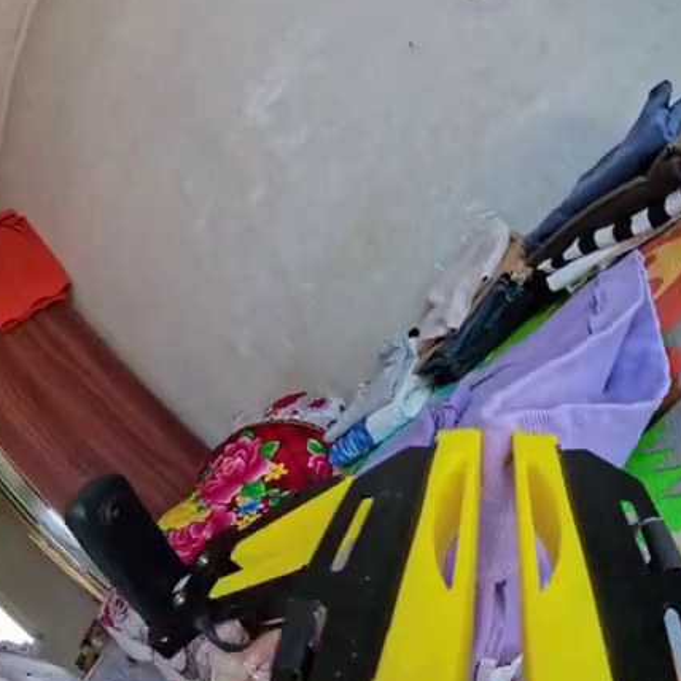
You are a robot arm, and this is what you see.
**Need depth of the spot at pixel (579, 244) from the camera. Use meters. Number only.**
0.775

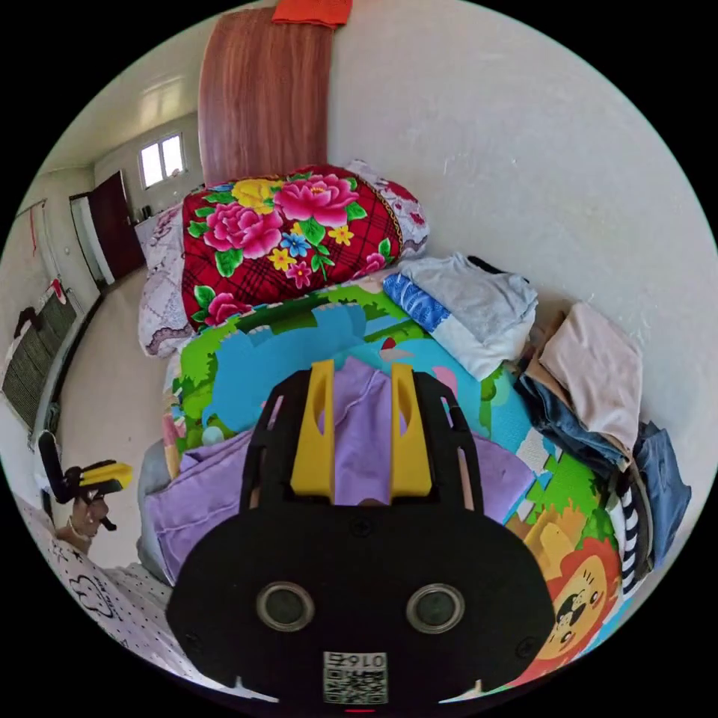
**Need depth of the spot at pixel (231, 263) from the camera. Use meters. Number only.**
0.482

